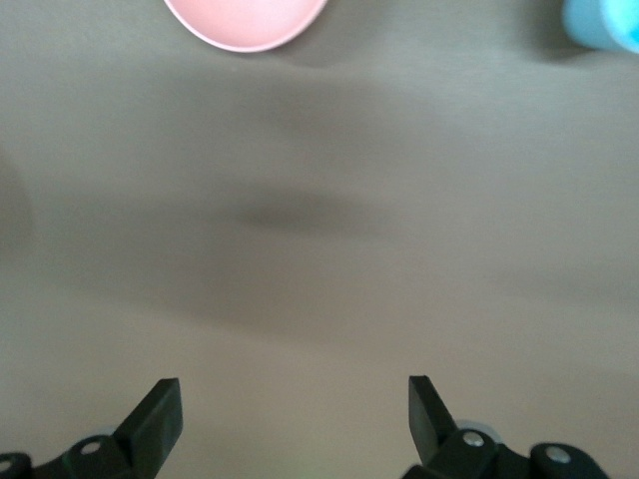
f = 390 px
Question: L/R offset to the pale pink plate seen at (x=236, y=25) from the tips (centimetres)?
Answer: Left 5.5cm.

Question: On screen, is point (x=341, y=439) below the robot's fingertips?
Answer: Yes.

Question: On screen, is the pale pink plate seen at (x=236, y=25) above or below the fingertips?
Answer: Above.

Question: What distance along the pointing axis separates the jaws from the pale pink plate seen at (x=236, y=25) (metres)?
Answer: 0.163m.

